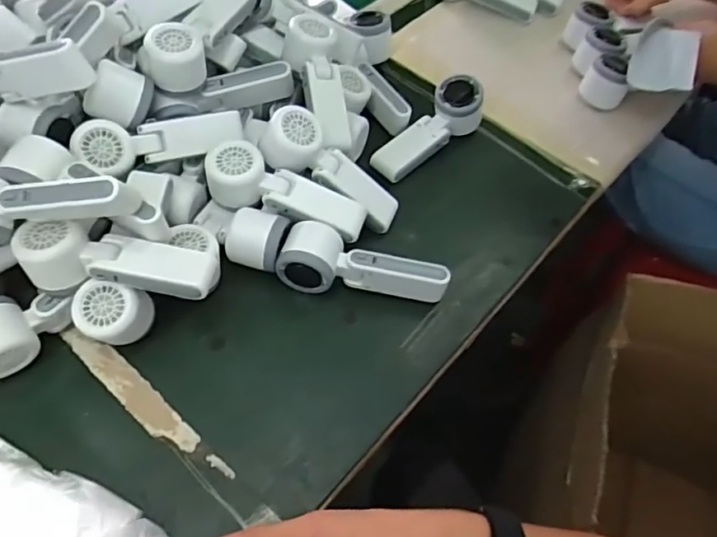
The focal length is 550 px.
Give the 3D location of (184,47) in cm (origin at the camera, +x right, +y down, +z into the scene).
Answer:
(-17.5, -22.2, 55.7)

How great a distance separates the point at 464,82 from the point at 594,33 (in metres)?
0.214

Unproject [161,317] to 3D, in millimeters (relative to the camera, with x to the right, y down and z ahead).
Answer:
(-191, 47, 536)

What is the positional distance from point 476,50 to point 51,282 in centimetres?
68.1

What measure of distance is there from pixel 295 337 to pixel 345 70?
0.331 meters

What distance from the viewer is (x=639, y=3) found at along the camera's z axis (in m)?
0.793

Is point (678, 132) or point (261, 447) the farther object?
point (678, 132)

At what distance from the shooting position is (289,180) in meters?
0.564

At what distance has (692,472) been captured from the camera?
3.767ft

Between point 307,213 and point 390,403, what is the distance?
0.203 metres

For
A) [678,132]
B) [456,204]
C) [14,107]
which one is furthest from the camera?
[678,132]

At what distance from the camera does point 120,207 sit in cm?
47.4

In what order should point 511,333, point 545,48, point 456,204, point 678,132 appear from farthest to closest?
point 511,333 > point 678,132 > point 545,48 > point 456,204

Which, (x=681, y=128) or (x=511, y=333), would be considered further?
(x=511, y=333)

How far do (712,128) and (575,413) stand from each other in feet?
1.681

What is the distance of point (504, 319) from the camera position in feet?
4.605

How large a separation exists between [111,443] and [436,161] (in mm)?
457

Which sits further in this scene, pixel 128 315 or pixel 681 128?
pixel 681 128

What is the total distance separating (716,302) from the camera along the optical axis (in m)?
0.841

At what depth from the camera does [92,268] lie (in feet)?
1.549

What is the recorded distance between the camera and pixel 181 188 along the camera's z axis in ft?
1.830

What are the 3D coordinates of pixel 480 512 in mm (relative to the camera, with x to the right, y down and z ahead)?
(82, 164, 372)

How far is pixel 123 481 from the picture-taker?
46.0cm
